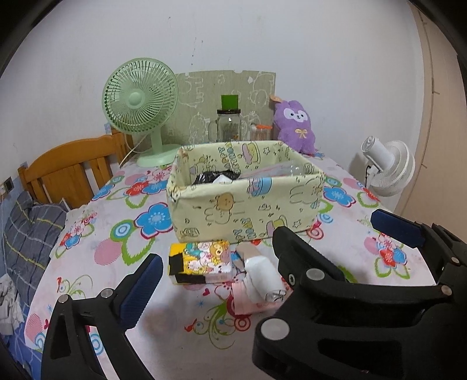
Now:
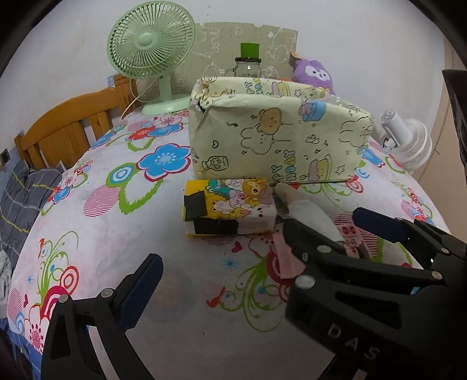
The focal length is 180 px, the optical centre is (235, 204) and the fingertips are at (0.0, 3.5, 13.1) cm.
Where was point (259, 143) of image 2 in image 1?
[219, 217]
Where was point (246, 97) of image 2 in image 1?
[205, 188]
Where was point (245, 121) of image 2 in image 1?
[206, 204]
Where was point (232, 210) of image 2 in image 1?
[200, 268]
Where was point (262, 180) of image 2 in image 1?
[226, 242]
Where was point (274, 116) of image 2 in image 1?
[227, 198]
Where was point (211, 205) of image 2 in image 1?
[187, 264]
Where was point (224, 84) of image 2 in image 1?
[200, 152]
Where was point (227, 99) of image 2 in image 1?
[190, 191]
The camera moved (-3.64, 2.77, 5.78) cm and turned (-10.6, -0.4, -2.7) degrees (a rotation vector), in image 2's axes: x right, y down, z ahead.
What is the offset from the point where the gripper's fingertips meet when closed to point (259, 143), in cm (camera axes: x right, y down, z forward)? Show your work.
Same point in image 1: (219, 217)
Lens distortion: small
Corrected for the turn = (219, 217) rotated by (10.6, 0.4, 2.7) degrees = (220, 183)
Parallax in y = 183 - 143 = 40 px
Pixels from centre = 183 - 204 = -21 px
Depth = (focal length · move down - pixels from centre · move ahead) / parallax = (180 · 2.77 - (-21) · 5.78) / 40 = (498.6 - (-121.38)) / 40 = 619.98 / 40 = 15.5 cm
Right of the camera ≈ 2.1 cm
Down from the camera ≈ -5.5 cm
From the fingertips = (right, down, depth) - fingertips = (2.1, -5.5, 15.5) - (0.0, 3.5, 13.1) = (2.1, -9.0, 2.4) cm
Between the fingers? no
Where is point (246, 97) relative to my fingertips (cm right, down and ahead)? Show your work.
Same point in image 1: (205, 188)
Lens distortion: too large to triangulate
Estimated depth ≈ 11.5 cm
Right of the camera ≈ 0.8 cm
Down from the camera ≈ -7.8 cm
From the fingertips = (right, down, depth) - fingertips = (0.8, -7.8, 11.5) - (0.0, 3.5, 13.1) = (0.8, -11.3, -1.6) cm
Between the fingers? no
